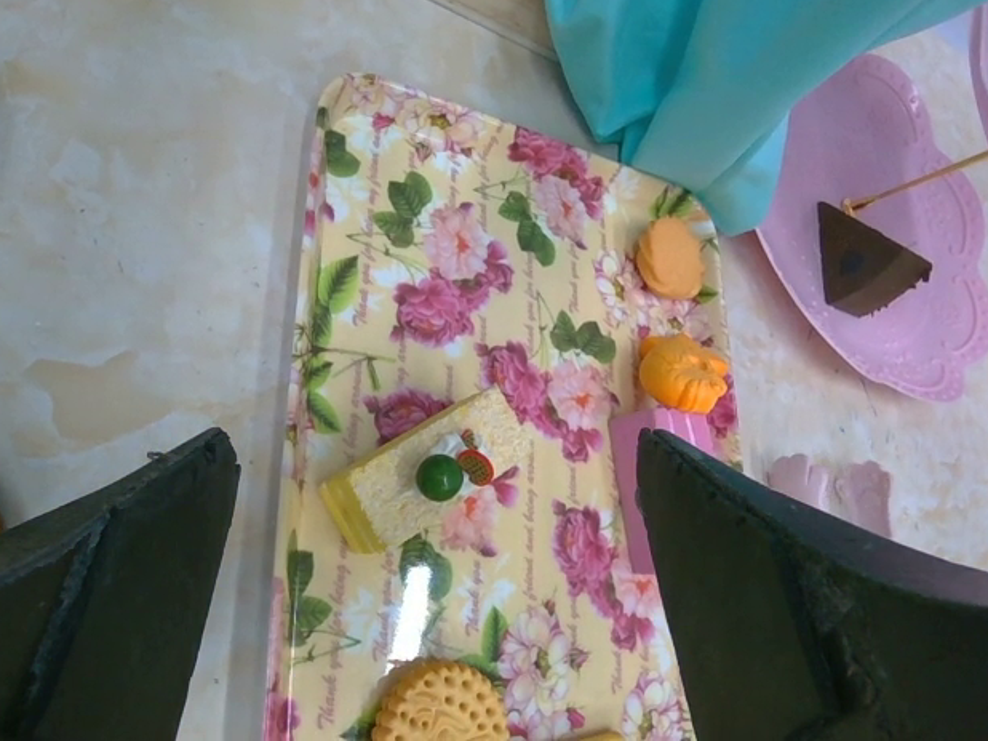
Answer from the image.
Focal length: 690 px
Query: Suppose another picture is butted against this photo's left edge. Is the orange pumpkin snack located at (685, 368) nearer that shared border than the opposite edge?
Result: no
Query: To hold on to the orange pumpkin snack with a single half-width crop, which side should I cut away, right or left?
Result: left
